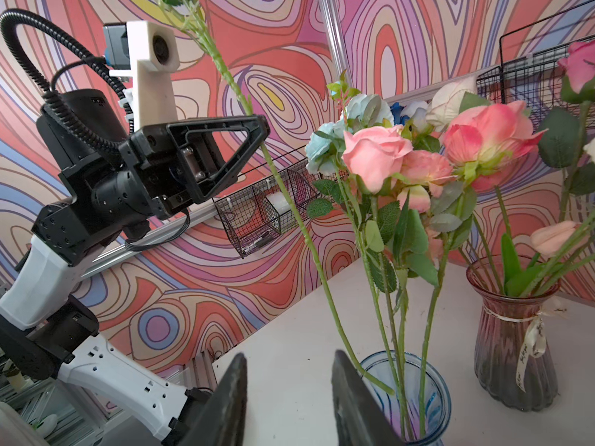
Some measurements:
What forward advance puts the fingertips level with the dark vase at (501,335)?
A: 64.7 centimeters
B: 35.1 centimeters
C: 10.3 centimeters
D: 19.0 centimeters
D
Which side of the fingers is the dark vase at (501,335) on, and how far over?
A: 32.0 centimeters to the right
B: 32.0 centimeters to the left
A
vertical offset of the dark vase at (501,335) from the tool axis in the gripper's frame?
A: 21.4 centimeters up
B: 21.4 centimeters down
B
